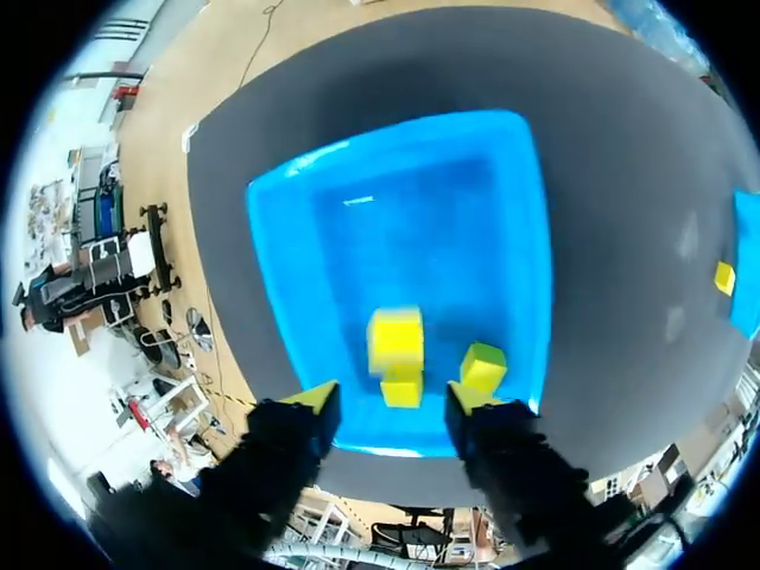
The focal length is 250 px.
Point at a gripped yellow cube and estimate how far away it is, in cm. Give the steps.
Pixel: (394, 331)
Edges: (393, 310), (396, 365)
Size in pixels = sqrt((396 - 393)**2 + (365 - 310)**2) = 55 px
Physical size ~ 4.5 cm
Distance = focal length * physical size / size in pixels = 250 * 4.5 / 55 = 20.5 cm
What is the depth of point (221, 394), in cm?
143.1
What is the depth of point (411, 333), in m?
0.192
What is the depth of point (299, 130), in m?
0.181
